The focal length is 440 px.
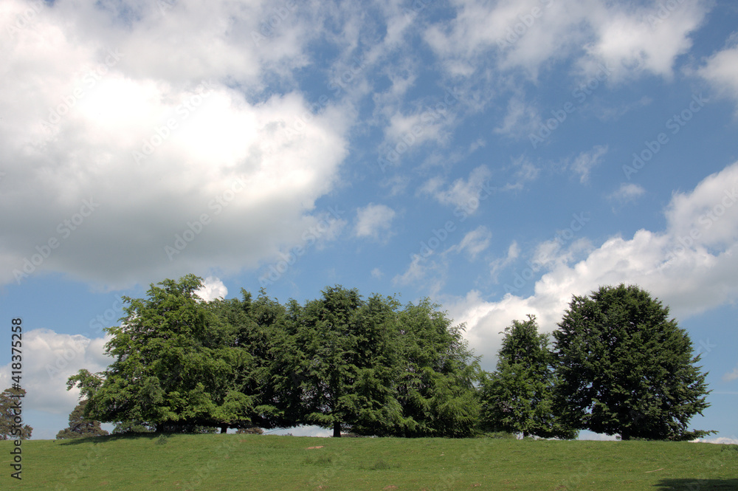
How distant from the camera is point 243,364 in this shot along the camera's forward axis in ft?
153

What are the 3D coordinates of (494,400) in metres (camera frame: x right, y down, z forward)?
(14.14, 17.52, 49.28)

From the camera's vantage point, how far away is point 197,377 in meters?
40.1

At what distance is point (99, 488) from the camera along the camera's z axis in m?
23.8

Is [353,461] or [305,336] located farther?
[305,336]

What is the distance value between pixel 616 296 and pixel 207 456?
42295 mm

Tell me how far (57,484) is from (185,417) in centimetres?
1491

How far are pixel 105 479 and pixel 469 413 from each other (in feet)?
114

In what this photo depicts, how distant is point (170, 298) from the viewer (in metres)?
40.5

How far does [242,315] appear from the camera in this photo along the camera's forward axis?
49875 millimetres

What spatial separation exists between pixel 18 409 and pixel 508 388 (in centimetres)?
4323

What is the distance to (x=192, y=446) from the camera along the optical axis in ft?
113

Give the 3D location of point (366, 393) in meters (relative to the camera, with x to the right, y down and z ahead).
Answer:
(-0.24, 13.85, 40.91)

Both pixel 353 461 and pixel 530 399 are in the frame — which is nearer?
pixel 353 461

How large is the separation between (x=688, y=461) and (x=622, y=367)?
18.8 metres

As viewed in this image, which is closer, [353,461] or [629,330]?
[353,461]

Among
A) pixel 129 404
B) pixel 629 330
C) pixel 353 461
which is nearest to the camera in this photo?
pixel 353 461

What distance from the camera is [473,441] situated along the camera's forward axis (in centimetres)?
3269

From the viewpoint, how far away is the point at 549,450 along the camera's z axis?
28.7 metres

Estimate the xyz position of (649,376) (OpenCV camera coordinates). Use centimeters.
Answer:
(2657, 1243, 4125)

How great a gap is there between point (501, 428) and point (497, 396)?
3.55 m

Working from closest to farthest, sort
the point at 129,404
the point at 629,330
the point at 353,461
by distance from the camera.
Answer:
the point at 353,461
the point at 129,404
the point at 629,330

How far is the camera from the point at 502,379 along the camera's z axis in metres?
49.2
